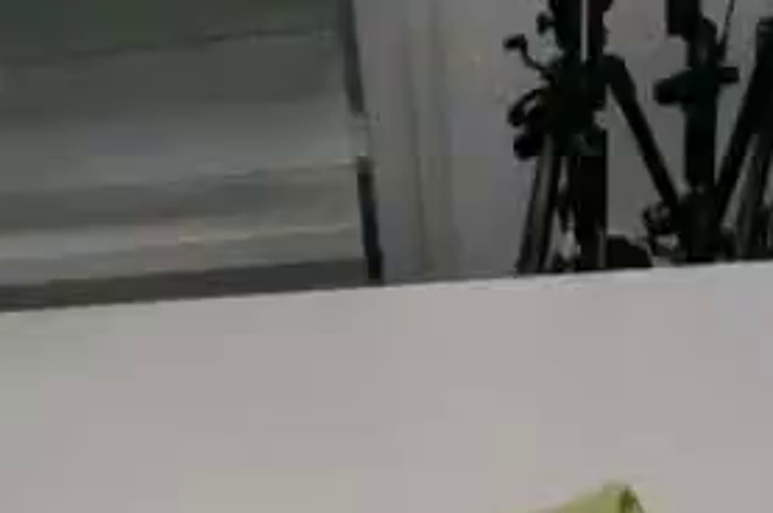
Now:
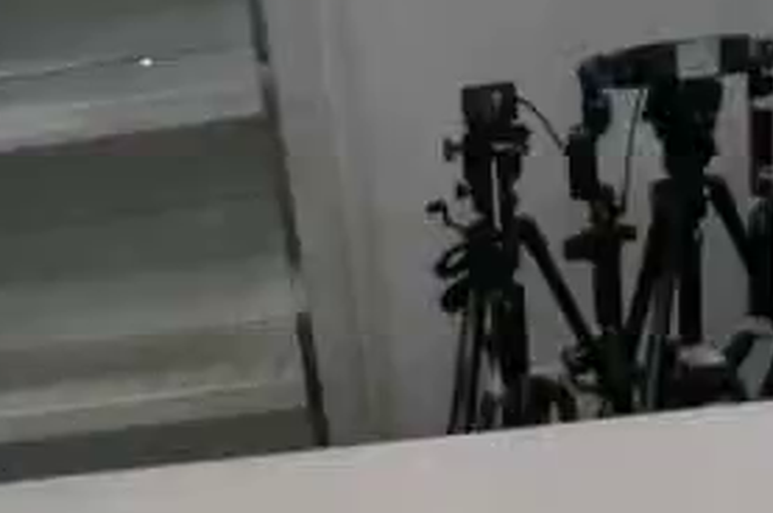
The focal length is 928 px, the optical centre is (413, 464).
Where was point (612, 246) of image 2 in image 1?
[709, 90]
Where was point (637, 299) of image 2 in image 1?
[731, 156]
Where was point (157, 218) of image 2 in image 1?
[212, 50]
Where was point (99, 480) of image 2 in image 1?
[136, 315]
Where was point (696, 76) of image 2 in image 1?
out of view
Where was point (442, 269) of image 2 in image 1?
[516, 116]
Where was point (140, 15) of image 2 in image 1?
out of view
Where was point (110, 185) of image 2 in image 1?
[162, 10]
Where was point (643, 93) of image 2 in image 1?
out of view
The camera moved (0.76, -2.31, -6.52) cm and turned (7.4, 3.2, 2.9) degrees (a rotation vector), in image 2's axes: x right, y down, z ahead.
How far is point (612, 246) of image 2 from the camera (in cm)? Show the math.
In image 1: (709, 90)
Lens distortion: small
With the camera's turn undone = (709, 90) rotated by (-7.4, -3.2, -2.9) degrees = (626, 215)
Disparity in y = 215 - 246 = -31 px
Pixels from centre = 215 - 464 = -249 px
Depth = (focal length * move down - pixels from centre * move ahead) / disparity = (928 * (-2.31) - (-249) * (-6.52)) / (-31) = (-2143.68 - 1623.48) / (-31) = -3767.16 / (-31) = 121.5 cm
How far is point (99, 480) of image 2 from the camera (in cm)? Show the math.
In image 1: (136, 315)
Lens distortion: small
With the camera's turn undone = (136, 315) rotated by (-7.4, -3.2, -2.9) degrees = (78, 450)
Disparity in y = 450 - 480 = -30 px
Pixels from centre = 450 - 464 = -14 px
Depth = (focal length * move down - pixels from centre * move ahead) / disparity = (928 * (-2.31) - (-14) * (-6.52)) / (-30) = (-2143.68 - 91.28) / (-30) = -2234.96 / (-30) = 74.5 cm
